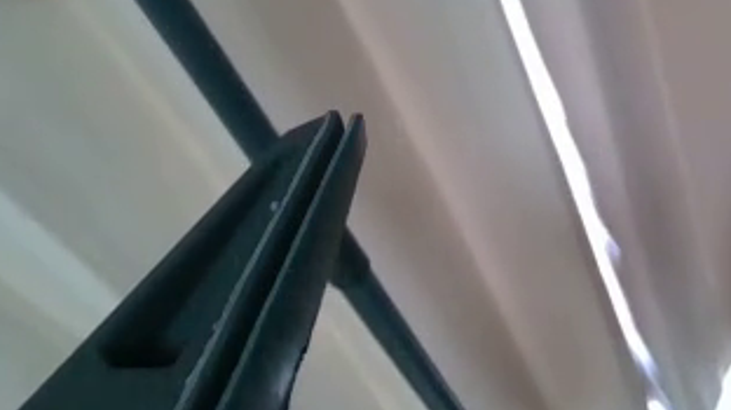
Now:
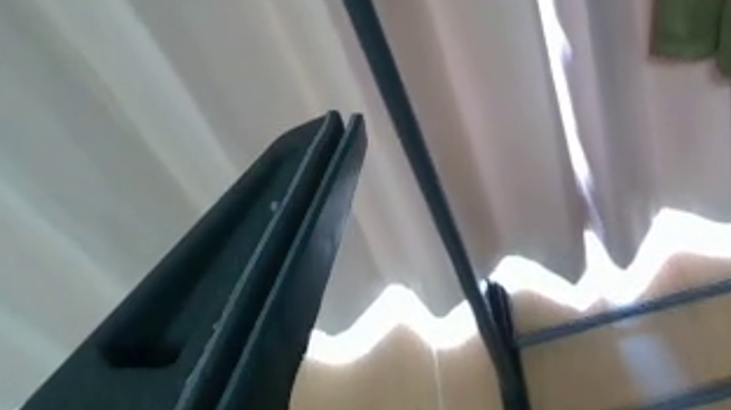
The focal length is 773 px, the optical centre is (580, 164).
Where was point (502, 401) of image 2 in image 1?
out of view
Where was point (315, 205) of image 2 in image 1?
on the gripper
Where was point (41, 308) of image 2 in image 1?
out of view
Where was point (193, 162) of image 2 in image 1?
out of view
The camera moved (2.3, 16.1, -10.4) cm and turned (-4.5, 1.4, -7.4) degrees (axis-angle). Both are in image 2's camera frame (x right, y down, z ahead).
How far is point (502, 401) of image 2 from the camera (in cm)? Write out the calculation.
Same point in image 1: out of view, so can't triangulate
Depth: about 108.8 cm
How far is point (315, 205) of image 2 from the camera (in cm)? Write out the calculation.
Same point in image 1: it moves with the camera, so can't triangulate
Depth: about 13.2 cm
